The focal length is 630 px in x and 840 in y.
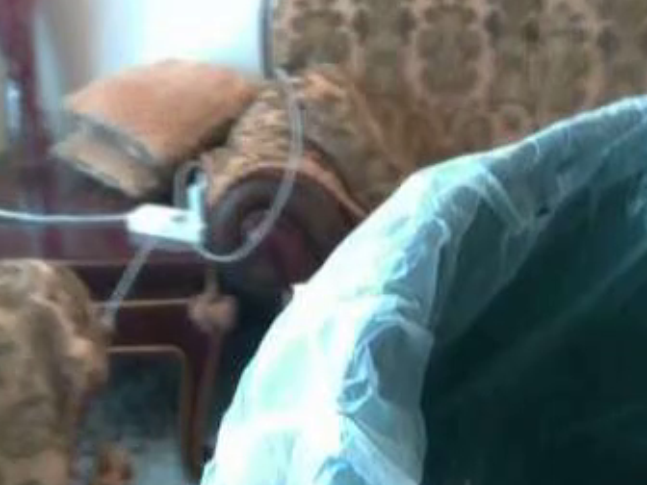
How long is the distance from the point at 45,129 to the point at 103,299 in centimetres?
74.8

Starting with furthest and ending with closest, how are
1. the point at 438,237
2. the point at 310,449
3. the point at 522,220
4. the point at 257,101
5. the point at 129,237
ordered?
the point at 257,101
the point at 129,237
the point at 522,220
the point at 438,237
the point at 310,449

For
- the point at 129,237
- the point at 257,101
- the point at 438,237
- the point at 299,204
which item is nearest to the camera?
the point at 438,237

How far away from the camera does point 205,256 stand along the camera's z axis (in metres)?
1.361

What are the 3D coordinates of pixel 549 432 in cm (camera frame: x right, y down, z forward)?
(9.1, 5.8, 25.8)

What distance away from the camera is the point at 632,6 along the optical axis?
6.039ft

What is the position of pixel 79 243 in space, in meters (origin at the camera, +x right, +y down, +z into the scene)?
(-0.584, 0.001, 1.452)

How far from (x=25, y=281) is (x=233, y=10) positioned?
4.390 ft

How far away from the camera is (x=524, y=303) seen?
23.1cm

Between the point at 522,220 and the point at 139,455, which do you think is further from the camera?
the point at 139,455

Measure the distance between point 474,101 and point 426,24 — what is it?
0.684ft

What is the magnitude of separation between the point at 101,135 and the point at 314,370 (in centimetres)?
165.6

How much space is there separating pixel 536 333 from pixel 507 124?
5.503 ft

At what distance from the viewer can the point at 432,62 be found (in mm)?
1816

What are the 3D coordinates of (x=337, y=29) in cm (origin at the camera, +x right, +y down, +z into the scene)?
(3.1, -43.6, 179.9)

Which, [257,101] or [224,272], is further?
[257,101]

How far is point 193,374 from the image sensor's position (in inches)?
58.08

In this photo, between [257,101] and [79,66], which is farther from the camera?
[79,66]

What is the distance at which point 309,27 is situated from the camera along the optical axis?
1796mm

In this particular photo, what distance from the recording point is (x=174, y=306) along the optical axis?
1411 millimetres

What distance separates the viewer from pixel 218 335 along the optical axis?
141.0cm

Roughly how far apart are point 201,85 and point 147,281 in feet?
1.766

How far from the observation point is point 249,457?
0.601 ft
